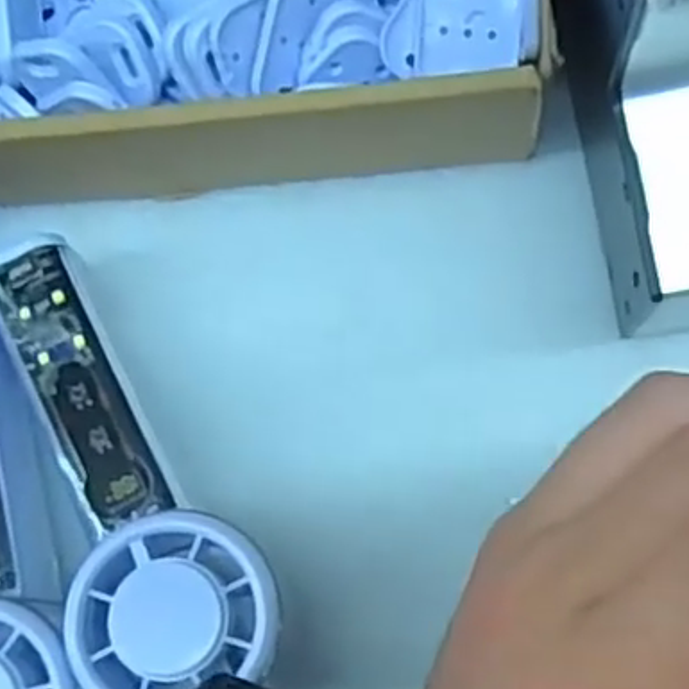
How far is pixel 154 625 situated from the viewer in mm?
293

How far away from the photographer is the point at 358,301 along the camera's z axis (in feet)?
1.196

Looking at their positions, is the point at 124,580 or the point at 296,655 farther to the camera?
the point at 296,655

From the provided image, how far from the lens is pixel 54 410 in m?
0.327

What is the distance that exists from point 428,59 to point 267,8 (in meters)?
0.048

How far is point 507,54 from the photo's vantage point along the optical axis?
317 millimetres

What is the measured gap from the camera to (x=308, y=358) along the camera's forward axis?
14.22 inches

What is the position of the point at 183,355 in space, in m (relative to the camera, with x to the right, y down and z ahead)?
(-0.052, 0.004, 0.360)

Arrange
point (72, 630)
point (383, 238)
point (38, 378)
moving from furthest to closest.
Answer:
1. point (383, 238)
2. point (38, 378)
3. point (72, 630)

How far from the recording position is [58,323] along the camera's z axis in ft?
1.104

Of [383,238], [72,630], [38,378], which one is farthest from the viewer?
[383,238]

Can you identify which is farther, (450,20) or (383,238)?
(383,238)

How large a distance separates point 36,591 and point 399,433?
0.397 feet

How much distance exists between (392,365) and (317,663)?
9.8cm

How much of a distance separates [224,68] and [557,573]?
0.618ft

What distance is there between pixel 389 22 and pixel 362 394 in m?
0.116

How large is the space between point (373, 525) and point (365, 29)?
5.98 inches

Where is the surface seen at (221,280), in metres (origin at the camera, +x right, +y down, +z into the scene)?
(-0.040, -0.021, 0.365)

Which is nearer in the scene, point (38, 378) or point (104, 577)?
point (104, 577)

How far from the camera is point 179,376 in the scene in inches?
14.07

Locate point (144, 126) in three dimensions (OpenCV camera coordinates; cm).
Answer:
(-6.0, -6.6, 33.6)

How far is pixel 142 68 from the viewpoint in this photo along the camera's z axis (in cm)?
33.5

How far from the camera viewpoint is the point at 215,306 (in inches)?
14.33
